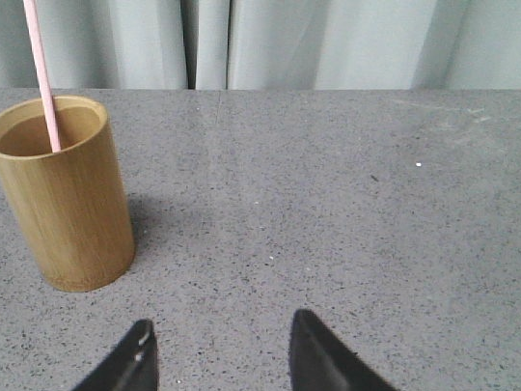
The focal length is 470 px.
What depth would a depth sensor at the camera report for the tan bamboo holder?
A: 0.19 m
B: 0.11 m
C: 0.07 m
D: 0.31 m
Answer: D
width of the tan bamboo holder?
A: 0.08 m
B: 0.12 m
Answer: A
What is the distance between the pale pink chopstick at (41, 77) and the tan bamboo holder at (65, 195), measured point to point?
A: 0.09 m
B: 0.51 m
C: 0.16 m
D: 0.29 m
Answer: A
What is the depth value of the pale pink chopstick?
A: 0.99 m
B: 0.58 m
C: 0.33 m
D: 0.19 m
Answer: C
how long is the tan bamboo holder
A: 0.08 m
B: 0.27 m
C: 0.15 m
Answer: C
